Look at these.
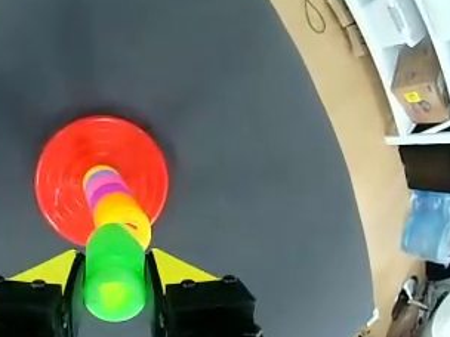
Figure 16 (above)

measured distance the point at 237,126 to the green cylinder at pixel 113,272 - 14.6 inches
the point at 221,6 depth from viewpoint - 17.2 inches
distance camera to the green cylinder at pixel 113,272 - 4.1 inches
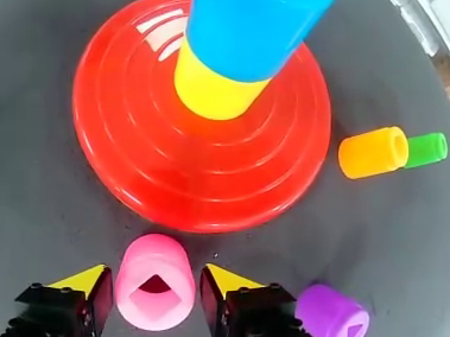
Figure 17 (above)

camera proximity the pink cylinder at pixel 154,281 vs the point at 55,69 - The pink cylinder at pixel 154,281
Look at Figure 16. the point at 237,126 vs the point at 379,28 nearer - The point at 237,126
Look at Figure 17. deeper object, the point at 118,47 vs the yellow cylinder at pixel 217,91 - The point at 118,47
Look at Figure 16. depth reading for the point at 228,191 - 18.1 inches
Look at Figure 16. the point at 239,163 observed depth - 18.2 inches
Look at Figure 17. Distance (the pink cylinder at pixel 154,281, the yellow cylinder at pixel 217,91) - 3.5 inches
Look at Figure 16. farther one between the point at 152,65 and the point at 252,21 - The point at 252,21
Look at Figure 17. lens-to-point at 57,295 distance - 2.7 inches
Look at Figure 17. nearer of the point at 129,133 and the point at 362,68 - The point at 129,133
